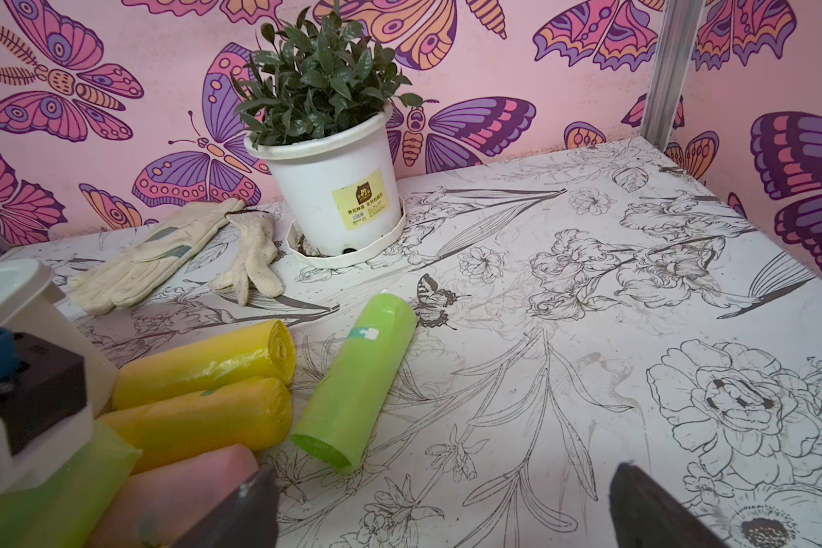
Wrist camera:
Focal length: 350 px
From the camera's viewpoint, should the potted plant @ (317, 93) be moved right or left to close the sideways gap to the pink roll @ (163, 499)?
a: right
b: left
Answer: b
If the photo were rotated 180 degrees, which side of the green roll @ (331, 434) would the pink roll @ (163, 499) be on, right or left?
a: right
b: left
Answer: a
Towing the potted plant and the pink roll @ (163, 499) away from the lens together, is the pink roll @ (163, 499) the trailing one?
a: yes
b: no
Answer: a
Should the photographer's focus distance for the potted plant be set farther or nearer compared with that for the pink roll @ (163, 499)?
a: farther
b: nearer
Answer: a
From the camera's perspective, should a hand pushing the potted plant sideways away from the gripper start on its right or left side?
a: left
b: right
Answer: b
